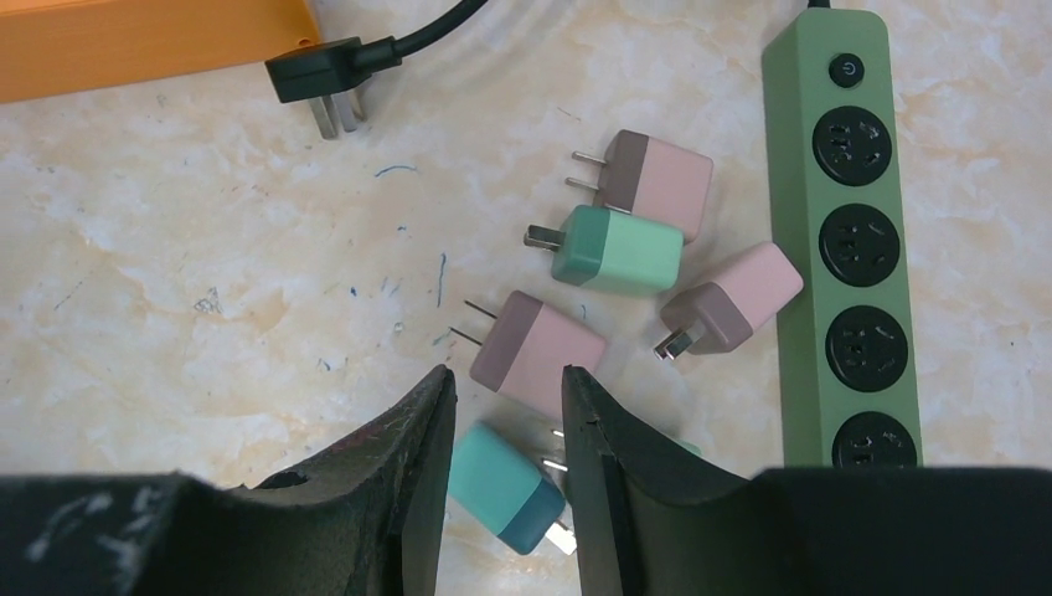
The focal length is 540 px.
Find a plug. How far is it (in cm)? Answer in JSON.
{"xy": [619, 251], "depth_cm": 20.8}
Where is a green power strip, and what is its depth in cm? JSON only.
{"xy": [845, 328], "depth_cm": 22.6}
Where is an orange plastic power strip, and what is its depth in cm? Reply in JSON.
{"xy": [78, 44], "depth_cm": 20.5}
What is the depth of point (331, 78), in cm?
21.4
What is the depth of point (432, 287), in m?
0.24
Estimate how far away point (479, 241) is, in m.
0.25
